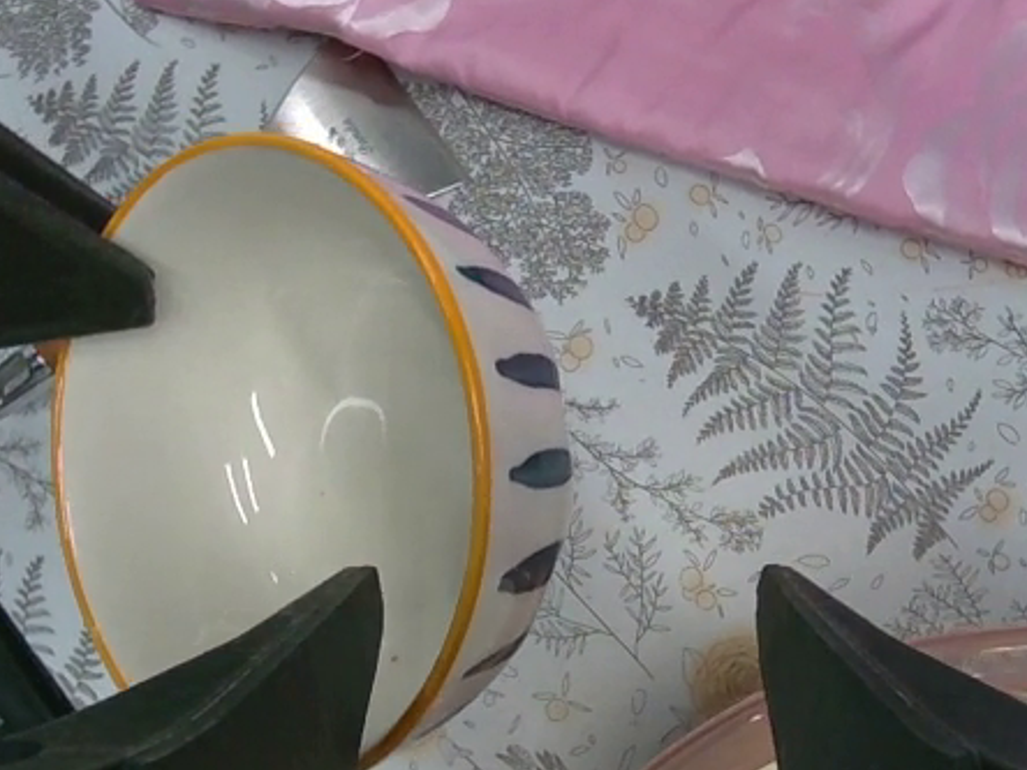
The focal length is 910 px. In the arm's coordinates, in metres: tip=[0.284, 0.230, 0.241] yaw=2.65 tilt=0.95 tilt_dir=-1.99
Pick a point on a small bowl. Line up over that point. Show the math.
Small bowl: pixel (338, 401)
Going straight down, the gripper lands at: (566, 587)
Error right in the picture ≈ -0.048 m
Error up in the picture ≈ 0.035 m
Picture right, in the arm's axes = (cos(yaw), sin(yaw)) = (cos(2.65), sin(2.65)) = (-0.882, 0.472)
Picture up, in the arm's axes = (-sin(yaw), cos(yaw)) = (-0.472, -0.882)
Move = error right × picture right + error up × picture up = -0.048 × (-0.882, 0.472) + 0.035 × (-0.472, -0.882) = (0.026, -0.054) m
Target = tip + move = (0.284, 0.230) + (0.026, -0.054) = (0.310, 0.176) m
Distance to move = √(0.026² + (-0.054)²) = 0.060 m
Lined up already (within 0.02 m)? 0.060 ≥ 0.02, so no
